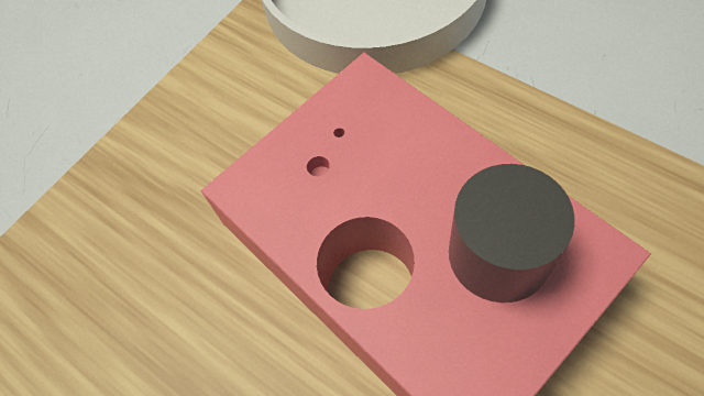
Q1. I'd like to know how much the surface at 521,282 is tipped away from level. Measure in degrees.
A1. 90°.

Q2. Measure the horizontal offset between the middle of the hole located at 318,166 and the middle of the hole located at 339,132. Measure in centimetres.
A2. 2.1cm.

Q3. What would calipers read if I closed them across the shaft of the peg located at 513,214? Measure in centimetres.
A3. 4.2cm.

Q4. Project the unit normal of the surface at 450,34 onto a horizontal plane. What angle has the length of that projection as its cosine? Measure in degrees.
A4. 1°.

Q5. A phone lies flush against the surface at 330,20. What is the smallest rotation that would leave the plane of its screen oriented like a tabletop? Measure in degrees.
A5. 0°.

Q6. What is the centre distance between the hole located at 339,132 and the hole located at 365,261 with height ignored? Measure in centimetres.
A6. 6.7cm.

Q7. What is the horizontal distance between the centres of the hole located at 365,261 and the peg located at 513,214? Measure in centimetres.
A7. 5.6cm.

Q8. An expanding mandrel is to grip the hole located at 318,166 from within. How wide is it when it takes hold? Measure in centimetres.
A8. 1.1cm.

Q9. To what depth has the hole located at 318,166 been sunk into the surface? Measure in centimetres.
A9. 1.0cm.

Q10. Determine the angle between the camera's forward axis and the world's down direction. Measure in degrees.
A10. 28°.

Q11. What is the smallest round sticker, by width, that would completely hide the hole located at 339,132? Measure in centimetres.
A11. 0.5cm.

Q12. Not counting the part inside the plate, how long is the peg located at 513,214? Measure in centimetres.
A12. 3.8cm.

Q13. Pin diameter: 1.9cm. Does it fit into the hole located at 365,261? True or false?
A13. True.

